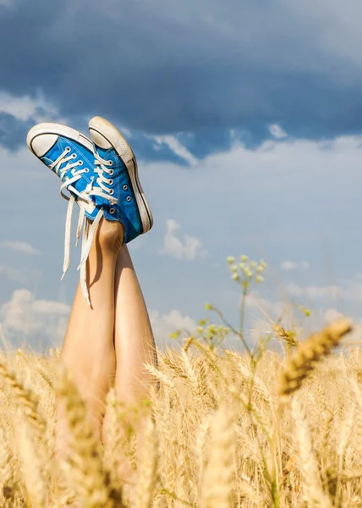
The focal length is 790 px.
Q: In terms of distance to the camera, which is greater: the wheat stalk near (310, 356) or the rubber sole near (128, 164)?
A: The rubber sole
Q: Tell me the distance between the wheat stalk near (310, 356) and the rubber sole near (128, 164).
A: 84 cm
